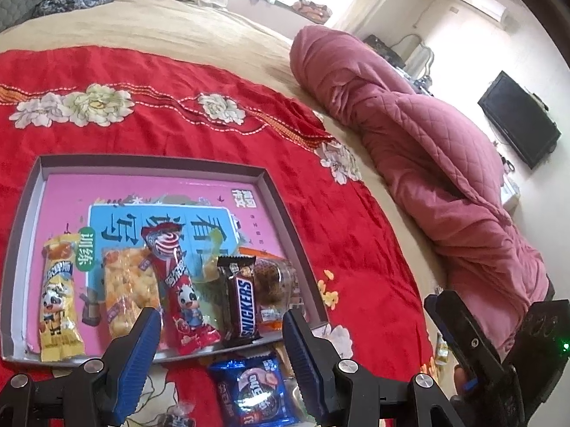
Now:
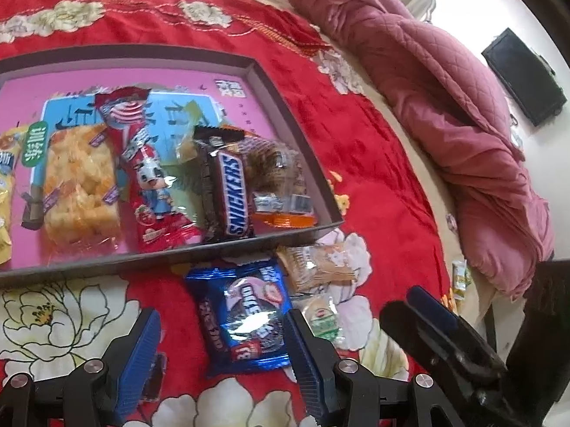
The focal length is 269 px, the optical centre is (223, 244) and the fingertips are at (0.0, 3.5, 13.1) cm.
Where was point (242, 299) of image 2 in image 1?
[249, 383]
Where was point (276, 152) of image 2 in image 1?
[278, 273]
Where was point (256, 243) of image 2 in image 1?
[261, 345]
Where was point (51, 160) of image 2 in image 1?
[108, 277]
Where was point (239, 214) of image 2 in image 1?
[249, 323]
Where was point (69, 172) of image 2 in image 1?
[125, 290]
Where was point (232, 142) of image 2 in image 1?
[245, 267]
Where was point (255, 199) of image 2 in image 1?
[261, 311]
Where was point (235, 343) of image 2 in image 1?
[243, 413]
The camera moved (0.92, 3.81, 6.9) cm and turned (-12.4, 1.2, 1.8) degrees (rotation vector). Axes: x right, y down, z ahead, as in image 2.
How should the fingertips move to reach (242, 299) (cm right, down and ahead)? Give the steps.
In image 1: (249, 383)
Lens distortion: too large to triangulate
Estimated depth ~ 16.3 cm
Right of the camera = (x - centre x) * depth / focal length = (242 - 223) * 16.3 / 269 = 1.2 cm
Down from the camera = (y - centre y) * depth / focal length = (299 - 244) * 16.3 / 269 = 3.3 cm
Offset = (right, down, depth) - fingertips = (1.2, 3.3, 16.3) - (0.0, 3.5, 13.1) = (1.2, -0.2, 3.2) cm
Between the fingers? no
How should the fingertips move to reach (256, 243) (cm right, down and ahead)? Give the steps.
In image 1: (261, 345)
Lens distortion: too large to triangulate
Estimated depth ~ 17.3 cm
Right of the camera = (x - centre x) * depth / focal length = (256 - 223) * 17.3 / 269 = 2.1 cm
Down from the camera = (y - centre y) * depth / focal length = (243 - 244) * 17.3 / 269 = -0.1 cm
Offset = (right, down, depth) - fingertips = (2.1, -0.1, 17.3) - (0.0, 3.5, 13.1) = (2.1, -3.6, 4.2) cm
Between the fingers? no
